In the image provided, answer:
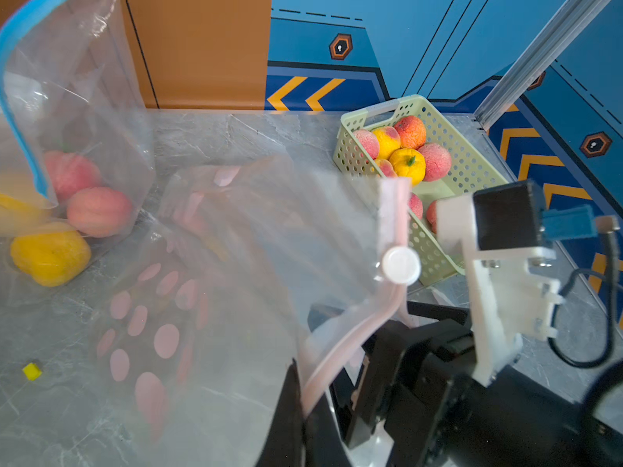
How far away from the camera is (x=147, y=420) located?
0.273m

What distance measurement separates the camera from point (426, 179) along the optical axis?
0.498 m

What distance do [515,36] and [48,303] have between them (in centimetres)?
90.9

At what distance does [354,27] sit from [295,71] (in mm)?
125

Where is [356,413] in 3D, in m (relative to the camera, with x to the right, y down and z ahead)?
(0.022, 0.086, 0.135)

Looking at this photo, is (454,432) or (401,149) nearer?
(454,432)

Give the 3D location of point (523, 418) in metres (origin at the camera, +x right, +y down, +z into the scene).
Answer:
(0.093, 0.076, 0.119)

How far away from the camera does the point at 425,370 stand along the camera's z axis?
0.399ft

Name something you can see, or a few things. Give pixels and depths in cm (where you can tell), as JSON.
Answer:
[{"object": "yellow fruit", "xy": [48, 257], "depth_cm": 27.1}, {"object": "white slider", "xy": [401, 261]}, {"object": "clear zip-top bag", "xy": [221, 263]}]

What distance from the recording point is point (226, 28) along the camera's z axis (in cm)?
40.9

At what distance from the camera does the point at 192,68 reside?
1.461 feet

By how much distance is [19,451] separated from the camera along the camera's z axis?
0.242 m

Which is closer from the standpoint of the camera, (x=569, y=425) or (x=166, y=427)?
(x=569, y=425)

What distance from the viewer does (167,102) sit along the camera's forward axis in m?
0.484

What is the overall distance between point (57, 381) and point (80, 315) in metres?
0.064

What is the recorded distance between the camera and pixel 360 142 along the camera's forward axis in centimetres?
43.9

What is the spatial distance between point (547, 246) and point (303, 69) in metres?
0.497

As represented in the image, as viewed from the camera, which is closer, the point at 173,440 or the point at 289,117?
the point at 173,440
